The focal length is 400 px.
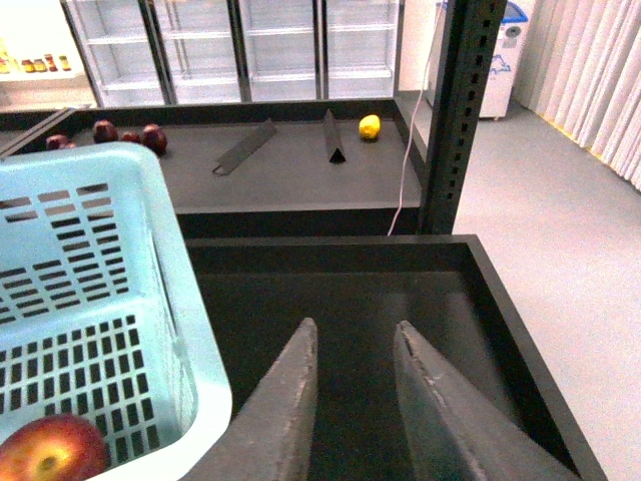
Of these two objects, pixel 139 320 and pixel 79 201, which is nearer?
pixel 79 201

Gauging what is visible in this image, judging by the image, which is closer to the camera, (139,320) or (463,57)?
(139,320)

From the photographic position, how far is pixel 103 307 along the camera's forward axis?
16.85 inches

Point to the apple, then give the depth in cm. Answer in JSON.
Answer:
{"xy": [50, 452], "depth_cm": 28.4}

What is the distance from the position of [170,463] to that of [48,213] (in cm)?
28.7

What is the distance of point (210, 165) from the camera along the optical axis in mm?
1161

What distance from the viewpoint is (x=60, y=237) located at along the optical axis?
366mm

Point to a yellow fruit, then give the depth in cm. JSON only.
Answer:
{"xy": [370, 126], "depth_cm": 125.1}

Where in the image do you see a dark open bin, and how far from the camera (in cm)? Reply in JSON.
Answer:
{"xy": [401, 282], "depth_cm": 74.9}

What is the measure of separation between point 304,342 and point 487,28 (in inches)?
24.16

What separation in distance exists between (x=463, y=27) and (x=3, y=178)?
1.905ft

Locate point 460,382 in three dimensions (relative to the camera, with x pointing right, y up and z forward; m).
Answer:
(0.026, -0.026, 0.075)

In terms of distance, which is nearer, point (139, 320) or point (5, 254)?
point (5, 254)

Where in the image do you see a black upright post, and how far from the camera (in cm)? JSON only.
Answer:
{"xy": [456, 111], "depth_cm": 62.2}

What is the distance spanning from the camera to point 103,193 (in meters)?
0.348

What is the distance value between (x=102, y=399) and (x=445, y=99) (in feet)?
2.015

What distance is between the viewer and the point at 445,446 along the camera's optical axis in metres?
0.068

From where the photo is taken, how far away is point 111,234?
1.259ft

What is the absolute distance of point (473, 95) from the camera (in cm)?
60.9

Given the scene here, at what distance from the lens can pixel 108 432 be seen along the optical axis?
0.354 metres

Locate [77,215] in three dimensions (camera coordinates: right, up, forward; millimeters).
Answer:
(-218, 26, 355)

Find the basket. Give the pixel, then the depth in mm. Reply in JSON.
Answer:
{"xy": [121, 170], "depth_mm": 345}
